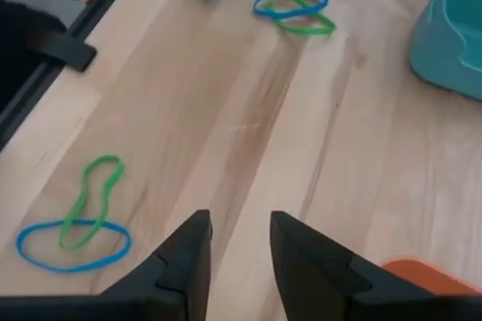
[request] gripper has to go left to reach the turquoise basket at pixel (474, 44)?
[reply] No
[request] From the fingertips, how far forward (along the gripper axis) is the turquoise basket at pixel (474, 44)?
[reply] Around 25.8 cm
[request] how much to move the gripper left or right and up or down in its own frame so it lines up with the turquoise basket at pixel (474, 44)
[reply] Right 25.3 cm; up 5.5 cm
